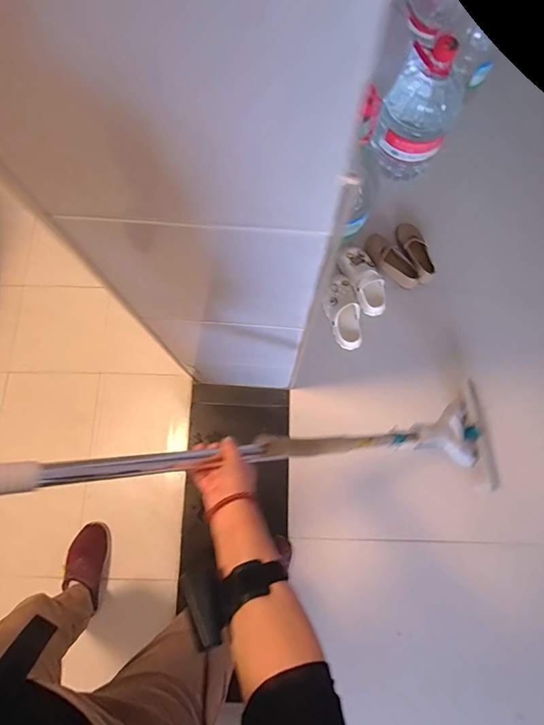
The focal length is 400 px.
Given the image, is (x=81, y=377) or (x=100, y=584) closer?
(x=100, y=584)

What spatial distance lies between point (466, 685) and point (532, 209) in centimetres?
174.1

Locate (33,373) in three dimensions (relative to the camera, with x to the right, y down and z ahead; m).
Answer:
(-0.768, 0.034, 1.282)

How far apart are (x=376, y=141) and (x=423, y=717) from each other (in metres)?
1.90

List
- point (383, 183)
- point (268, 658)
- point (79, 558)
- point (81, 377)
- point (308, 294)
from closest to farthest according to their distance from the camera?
point (268, 658), point (308, 294), point (79, 558), point (81, 377), point (383, 183)

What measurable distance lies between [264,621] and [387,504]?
92.7cm

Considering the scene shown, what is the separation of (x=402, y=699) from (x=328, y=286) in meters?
1.26

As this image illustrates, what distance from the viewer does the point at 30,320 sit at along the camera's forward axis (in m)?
1.34

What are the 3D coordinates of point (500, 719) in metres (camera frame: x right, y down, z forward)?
(0.628, 0.980, 1.091)

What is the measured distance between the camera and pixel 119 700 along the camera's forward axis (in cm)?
50.2

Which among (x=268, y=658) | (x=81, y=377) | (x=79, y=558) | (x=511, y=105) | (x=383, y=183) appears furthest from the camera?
(x=511, y=105)

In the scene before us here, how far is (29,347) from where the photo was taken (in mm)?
1316

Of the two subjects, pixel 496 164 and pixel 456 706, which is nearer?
pixel 456 706

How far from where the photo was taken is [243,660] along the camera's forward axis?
14.30 inches

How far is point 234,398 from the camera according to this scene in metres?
1.25

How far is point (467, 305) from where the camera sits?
186.4 centimetres

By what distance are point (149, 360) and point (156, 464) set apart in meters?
0.84

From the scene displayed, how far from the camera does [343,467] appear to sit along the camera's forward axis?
1.21 meters

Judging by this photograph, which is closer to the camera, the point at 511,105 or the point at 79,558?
the point at 79,558

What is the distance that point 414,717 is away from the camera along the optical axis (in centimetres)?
116.0

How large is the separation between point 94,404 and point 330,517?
0.81 metres

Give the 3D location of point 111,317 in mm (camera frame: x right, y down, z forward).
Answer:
(-534, -149, 1326)

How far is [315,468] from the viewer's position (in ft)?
3.93
